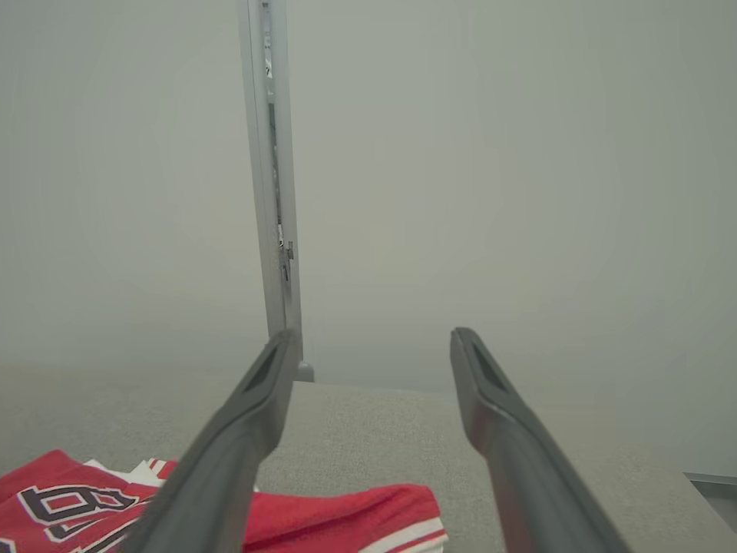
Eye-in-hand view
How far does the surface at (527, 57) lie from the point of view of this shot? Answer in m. It's 0.595 m away.
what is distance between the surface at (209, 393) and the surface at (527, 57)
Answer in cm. 66.3 cm
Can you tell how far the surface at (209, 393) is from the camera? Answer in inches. The depth is 18.4 in.
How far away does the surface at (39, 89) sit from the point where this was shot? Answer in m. The depth is 0.717 m.
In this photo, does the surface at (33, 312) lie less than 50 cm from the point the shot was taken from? no
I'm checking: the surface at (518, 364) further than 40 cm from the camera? yes
